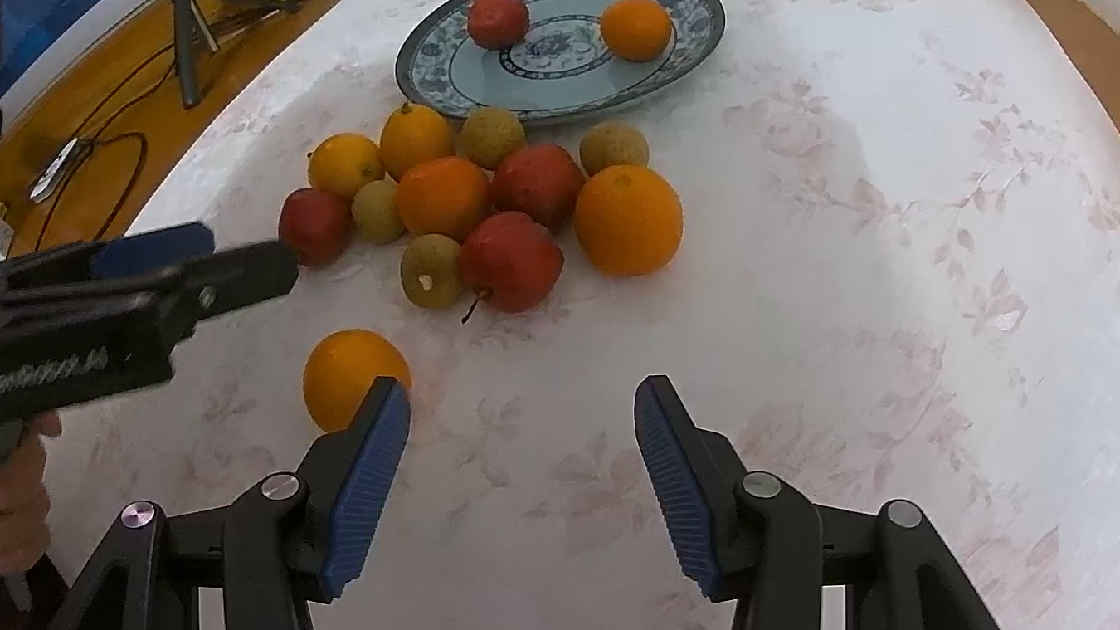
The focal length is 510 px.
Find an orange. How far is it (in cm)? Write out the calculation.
Location: (627, 212)
Edge pixels: (628, 165), (628, 275)
Size in the image = 275 − 165 = 110 px
True size ≈ 3.4 cm
Depth = focal length × true size ÷ size in the image = 510 × 3.4 ÷ 110 = 15.8 cm
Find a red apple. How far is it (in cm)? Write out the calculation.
Location: (512, 261)
Edge pixels: (470, 234), (551, 290)
Size in the image = √((551 − 470)² + (290 − 234)²) = 98 px
True size ≈ 3.0 cm
Depth = focal length × true size ÷ size in the image = 510 × 3.0 ÷ 98 = 15.6 cm
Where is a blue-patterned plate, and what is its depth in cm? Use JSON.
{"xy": [562, 74], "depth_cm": 24.0}
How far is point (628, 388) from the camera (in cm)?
14.5
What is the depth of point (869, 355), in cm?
12.9
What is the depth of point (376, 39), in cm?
32.9
